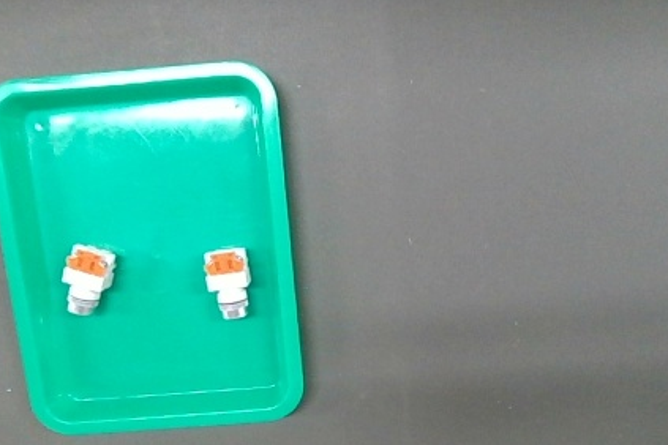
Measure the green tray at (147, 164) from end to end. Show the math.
Real size ≈ 33.2 cm
Endpoints: (126, 71), (159, 428)
Size in the image = √((159 - 126)² + (428 - 71)²) = 359 px
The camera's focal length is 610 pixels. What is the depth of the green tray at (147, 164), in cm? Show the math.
Distance = focal length · real size / size in the image = 610 · 33.2 / 359 = 56.4 cm
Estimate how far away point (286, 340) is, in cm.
57.3
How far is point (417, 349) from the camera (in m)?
0.603
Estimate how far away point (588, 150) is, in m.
0.566
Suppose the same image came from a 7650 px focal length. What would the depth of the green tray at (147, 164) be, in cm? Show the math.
Distance = focal length · real size / size in the image = 7650 · 33.2 / 359 = 707.5 cm
